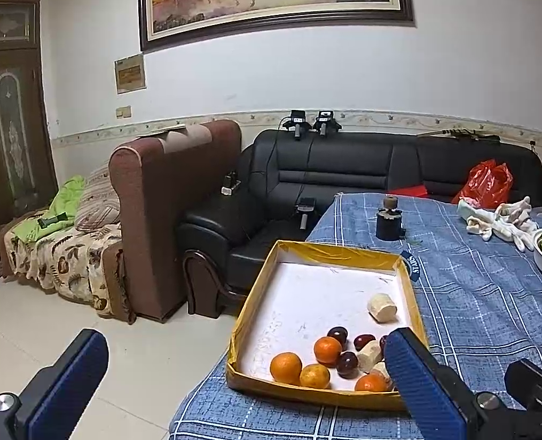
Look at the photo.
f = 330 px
depth to the point at [288, 230]:
1.7 meters.
more remote of the point at [391, 406] and the point at [99, 168]:
The point at [99, 168].
the point at [99, 168] distance from the point at [252, 91]:
1.6 meters.
the point at [252, 91] depth:
2.0 meters.
the point at [365, 287] depth from viewpoint:
0.5 meters.
